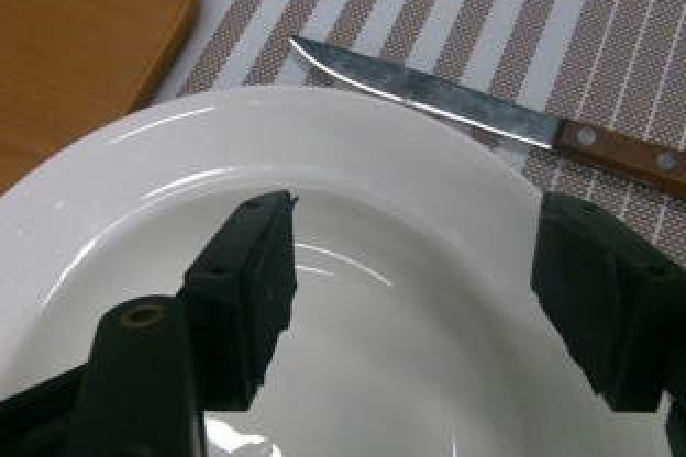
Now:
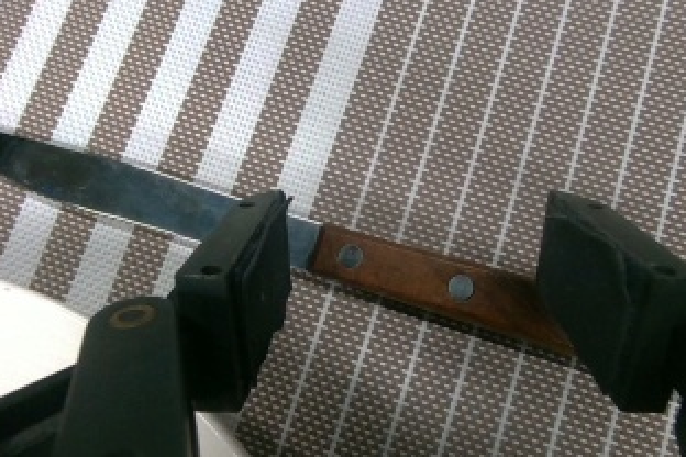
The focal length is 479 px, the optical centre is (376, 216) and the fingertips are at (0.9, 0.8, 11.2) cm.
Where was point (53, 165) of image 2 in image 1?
[361, 66]
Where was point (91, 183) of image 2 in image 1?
[389, 80]
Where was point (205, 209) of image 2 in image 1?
[488, 108]
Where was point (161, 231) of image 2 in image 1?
[454, 118]
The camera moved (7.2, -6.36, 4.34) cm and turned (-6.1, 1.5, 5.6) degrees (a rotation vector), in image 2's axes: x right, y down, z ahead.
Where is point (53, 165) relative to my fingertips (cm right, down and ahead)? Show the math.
Match in image 1: (361, 66)
Lens distortion: small
Without the rotation = (361, 66) rotated by (6.1, -1.5, -5.6) degrees = (330, 11)
Disparity in x = 330 - 53 = 277 px
Pixels from centre = 330 - 376 = -46 px
Depth = (focal length * move right - pixels from centre * move ahead) / disparity = (479 * 7.2 - (-46) * 4.34) / 277 = (3448.8 - (-199.64)) / 277 = 3648.44 / 277 = 13.2 cm
Right of the camera = (x - centre x) * depth / focal length = (53 - 376) * 13.2 / 479 = -8.9 cm
Down from the camera = (y - centre y) * depth / focal length = (165 - 216) * 13.2 / 479 = -1.4 cm
From the fingertips = (right, down, depth) - fingertips = (-8.9, -1.4, 13.2) - (0.9, 0.8, 11.2) = (-9.8, -2.2, 2.0) cm
Between the fingers? no
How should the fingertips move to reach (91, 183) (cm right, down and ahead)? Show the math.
Match in image 1: (389, 80)
Lens distortion: small
Without the rotation = (389, 80) rotated by (6.1, -1.5, -5.6) degrees = (360, 23)
Disparity in x = 360 - 91 = 269 px
Pixels from centre = 360 - 376 = -16 px
Depth = (focal length * move right - pixels from centre * move ahead) / disparity = (479 * 7.2 - (-16) * 4.34) / 269 = (3448.8 - (-69.44)) / 269 = 3518.24 / 269 = 13.1 cm
Right of the camera = (x - centre x) * depth / focal length = (91 - 376) * 13.1 / 479 = -7.8 cm
Down from the camera = (y - centre y) * depth / focal length = (183 - 216) * 13.1 / 479 = -0.9 cm
From the fingertips = (right, down, depth) - fingertips = (-7.8, -0.9, 13.1) - (0.9, 0.8, 11.2) = (-8.7, -1.7, 1.9) cm
Between the fingers? no
